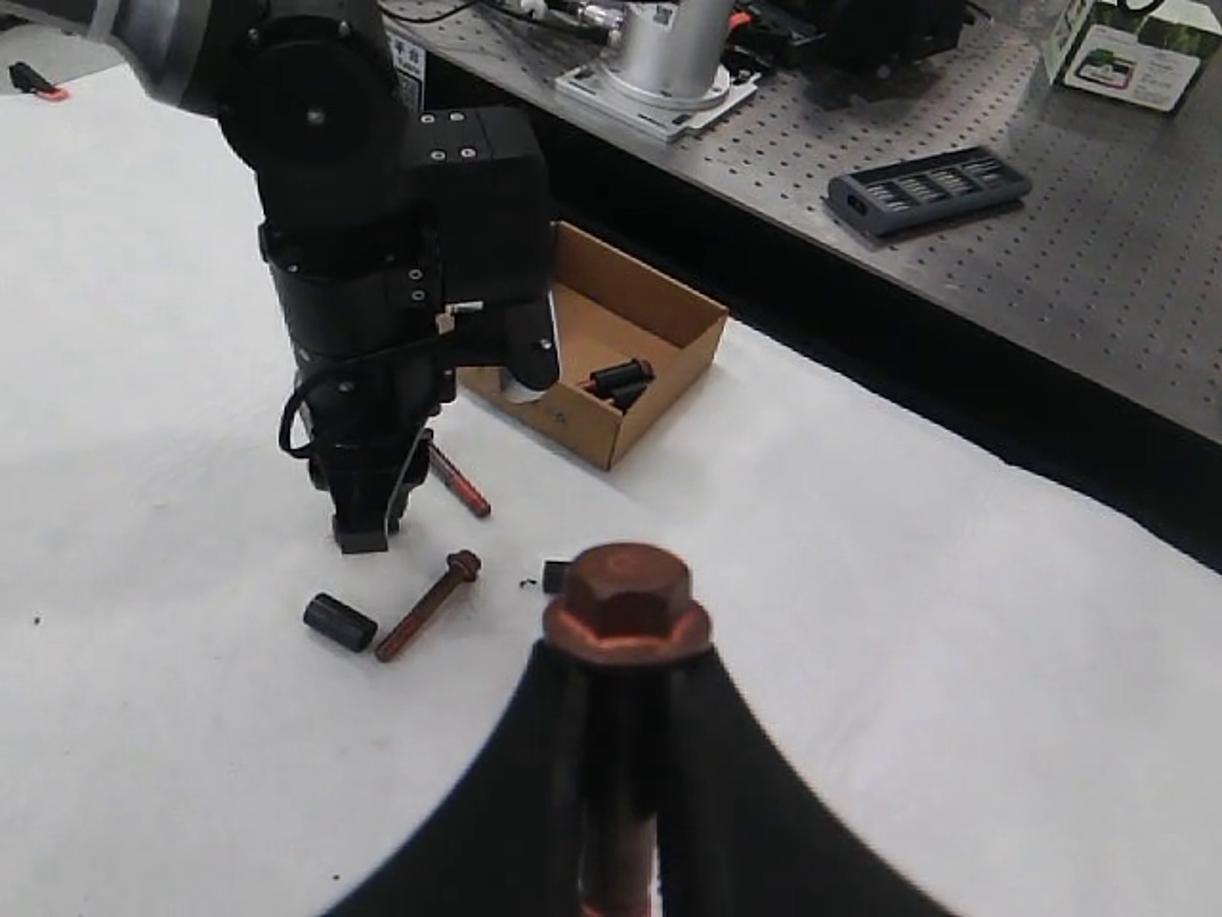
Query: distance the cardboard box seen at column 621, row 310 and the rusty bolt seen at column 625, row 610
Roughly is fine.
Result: 24 inches
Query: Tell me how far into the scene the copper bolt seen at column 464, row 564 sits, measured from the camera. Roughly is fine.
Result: 21 inches
